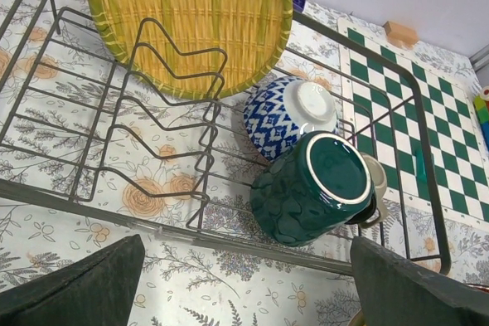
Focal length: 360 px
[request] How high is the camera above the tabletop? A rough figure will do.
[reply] It's 32 centimetres up.
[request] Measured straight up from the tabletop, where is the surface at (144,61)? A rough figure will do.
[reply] It's 3 centimetres up.
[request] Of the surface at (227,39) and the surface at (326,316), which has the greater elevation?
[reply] The surface at (227,39) is higher.
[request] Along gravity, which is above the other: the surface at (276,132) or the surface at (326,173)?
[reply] It's the surface at (326,173).
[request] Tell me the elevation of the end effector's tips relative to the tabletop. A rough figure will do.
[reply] I'd estimate 19 centimetres.
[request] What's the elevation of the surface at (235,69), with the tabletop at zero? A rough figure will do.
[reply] Its height is 6 centimetres.
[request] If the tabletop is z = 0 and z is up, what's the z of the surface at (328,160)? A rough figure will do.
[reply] Its height is 11 centimetres.
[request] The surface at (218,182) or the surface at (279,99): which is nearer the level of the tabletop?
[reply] The surface at (218,182) is lower.
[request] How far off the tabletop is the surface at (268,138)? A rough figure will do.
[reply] Its height is 4 centimetres.
